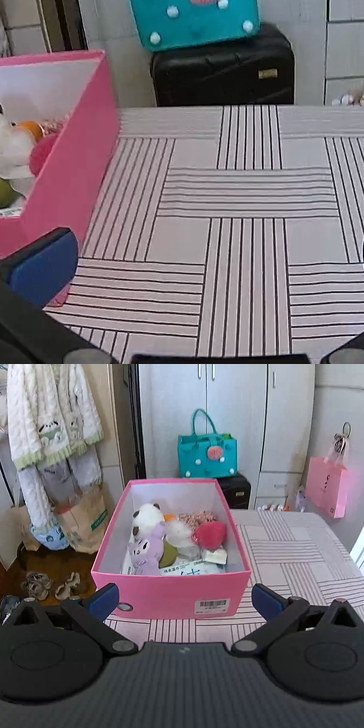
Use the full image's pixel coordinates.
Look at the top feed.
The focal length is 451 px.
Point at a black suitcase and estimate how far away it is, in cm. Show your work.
Position in the image: (226, 68)
Edge pixels: (150, 66), (294, 63)
Apparent size = √((294 - 150)² + (66 - 63)²) = 144 px
Actual size ≈ 35.2 cm
Distance from the camera = focal length × actual size / apparent size = 451 × 35.2 / 144 = 110.2 cm
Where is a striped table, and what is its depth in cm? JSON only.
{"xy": [256, 195], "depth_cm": 45.4}
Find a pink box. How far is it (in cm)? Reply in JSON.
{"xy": [69, 177], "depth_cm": 37.6}
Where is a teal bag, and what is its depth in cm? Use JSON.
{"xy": [195, 2], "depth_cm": 101.0}
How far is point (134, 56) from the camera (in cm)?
128.5
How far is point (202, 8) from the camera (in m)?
1.036
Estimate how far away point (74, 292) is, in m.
0.356
